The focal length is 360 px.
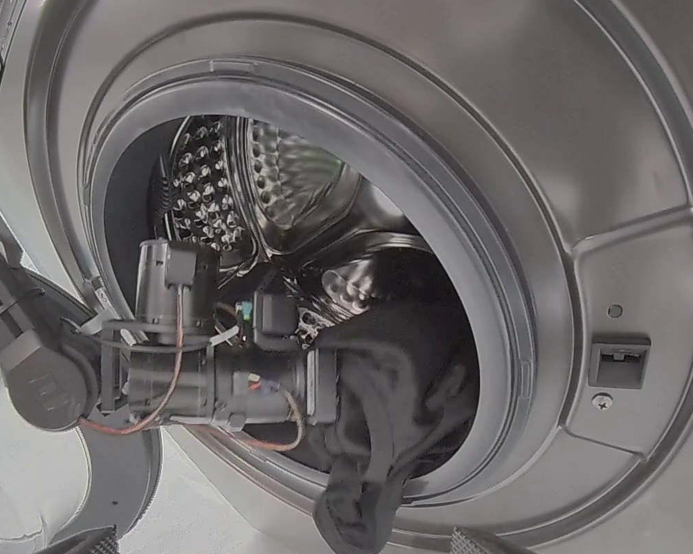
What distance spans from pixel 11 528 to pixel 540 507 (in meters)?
0.571

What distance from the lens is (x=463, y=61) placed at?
0.327ft

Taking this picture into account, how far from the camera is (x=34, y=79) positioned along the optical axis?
6.48 inches

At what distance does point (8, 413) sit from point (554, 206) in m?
0.444

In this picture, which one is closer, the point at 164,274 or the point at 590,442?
the point at 590,442

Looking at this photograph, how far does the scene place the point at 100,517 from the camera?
30.6cm

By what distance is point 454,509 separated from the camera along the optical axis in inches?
8.47

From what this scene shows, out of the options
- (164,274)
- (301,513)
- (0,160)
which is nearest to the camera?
(164,274)

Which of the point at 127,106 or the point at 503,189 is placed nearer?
the point at 503,189

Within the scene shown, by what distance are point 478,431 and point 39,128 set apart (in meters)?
0.338

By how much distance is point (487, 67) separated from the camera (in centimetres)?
9.7

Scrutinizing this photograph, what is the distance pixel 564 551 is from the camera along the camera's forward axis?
0.173 metres

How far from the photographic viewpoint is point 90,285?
30.5 centimetres

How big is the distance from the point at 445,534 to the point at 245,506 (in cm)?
34.8

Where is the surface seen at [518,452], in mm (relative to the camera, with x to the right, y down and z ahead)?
(90, 84, 162)

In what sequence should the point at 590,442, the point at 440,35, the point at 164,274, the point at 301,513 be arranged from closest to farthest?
the point at 440,35 → the point at 590,442 → the point at 164,274 → the point at 301,513

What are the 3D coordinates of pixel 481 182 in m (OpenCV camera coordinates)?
(0.043, -0.031, 0.116)

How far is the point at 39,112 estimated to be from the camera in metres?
0.184

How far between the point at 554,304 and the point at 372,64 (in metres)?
0.100

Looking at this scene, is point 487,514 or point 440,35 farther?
point 487,514

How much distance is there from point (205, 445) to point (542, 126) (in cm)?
42.6

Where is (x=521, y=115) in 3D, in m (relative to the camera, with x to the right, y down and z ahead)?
(0.051, -0.048, 0.101)

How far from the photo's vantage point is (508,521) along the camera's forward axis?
0.195 metres
